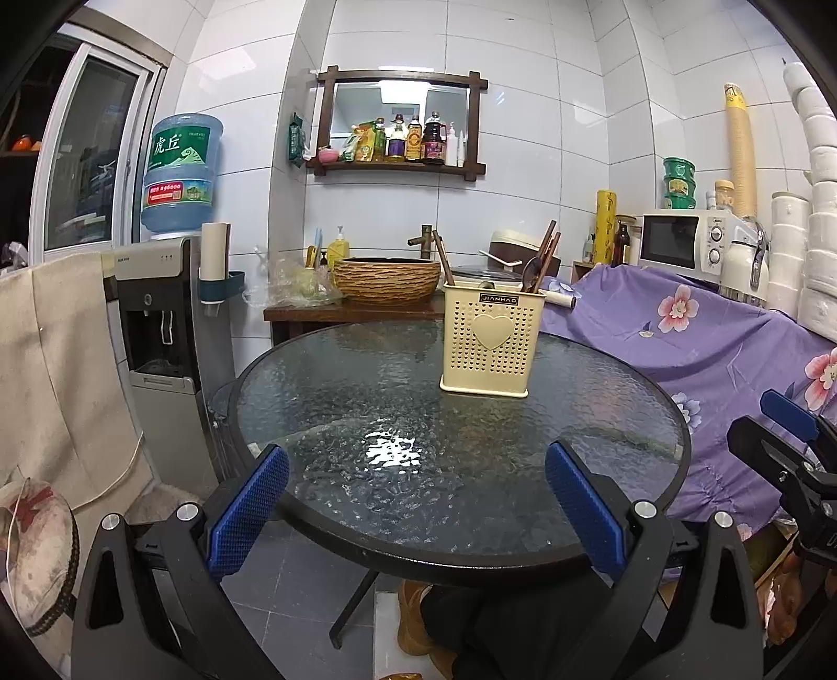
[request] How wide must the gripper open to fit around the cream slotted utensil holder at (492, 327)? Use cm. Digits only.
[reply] 13.2
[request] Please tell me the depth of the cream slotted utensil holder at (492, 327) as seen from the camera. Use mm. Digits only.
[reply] 433
